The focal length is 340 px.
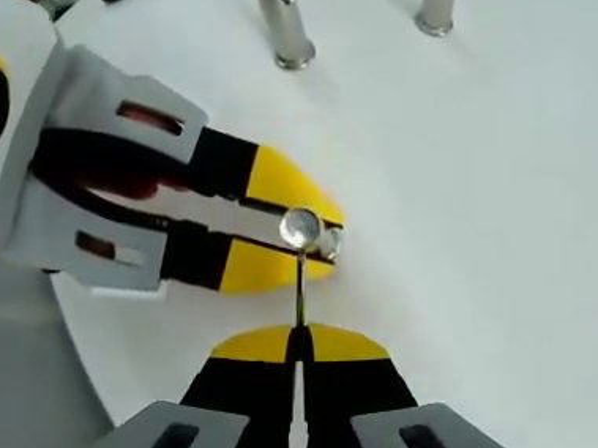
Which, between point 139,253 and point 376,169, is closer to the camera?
point 139,253

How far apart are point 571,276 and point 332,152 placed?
154 millimetres

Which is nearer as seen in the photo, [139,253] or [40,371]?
[139,253]

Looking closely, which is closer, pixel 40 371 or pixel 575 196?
pixel 575 196

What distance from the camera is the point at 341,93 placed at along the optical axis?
0.180 metres

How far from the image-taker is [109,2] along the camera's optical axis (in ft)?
0.824

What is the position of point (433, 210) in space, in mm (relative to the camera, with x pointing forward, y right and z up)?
(159, 67, 5)

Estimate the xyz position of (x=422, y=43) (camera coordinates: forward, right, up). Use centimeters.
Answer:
(17.7, 7.8, 11.1)

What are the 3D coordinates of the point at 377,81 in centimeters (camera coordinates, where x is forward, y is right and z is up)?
(17.7, 4.6, 8.2)

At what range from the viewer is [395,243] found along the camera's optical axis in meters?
0.160

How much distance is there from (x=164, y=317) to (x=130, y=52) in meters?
0.209

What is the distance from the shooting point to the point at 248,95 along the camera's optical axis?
191 millimetres

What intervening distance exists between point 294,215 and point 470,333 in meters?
0.111

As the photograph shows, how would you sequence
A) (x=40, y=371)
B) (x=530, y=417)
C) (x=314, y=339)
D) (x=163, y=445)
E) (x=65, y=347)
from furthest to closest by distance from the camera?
(x=65, y=347) → (x=40, y=371) → (x=530, y=417) → (x=314, y=339) → (x=163, y=445)

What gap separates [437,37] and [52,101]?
0.212m

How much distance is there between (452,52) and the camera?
172 millimetres

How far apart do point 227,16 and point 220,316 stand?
0.207 meters

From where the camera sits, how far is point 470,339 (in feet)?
0.470

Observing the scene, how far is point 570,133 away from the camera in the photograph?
0.148 meters

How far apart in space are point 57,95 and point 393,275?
6.41 inches

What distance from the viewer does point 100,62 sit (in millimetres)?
96

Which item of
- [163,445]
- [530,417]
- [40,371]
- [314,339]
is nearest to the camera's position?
[163,445]

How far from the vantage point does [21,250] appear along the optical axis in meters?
0.086
